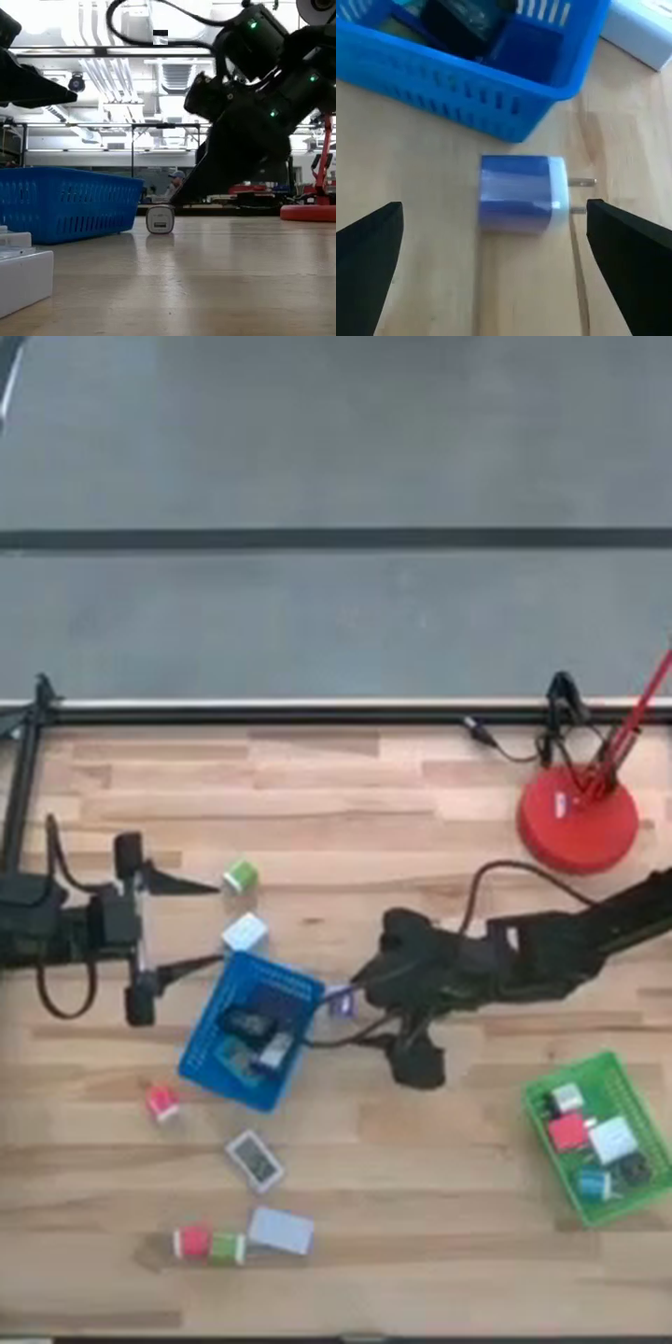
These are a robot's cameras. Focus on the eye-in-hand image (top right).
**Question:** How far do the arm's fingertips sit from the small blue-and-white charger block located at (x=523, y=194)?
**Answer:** About 13mm from the small blue-and-white charger block located at (x=523, y=194).

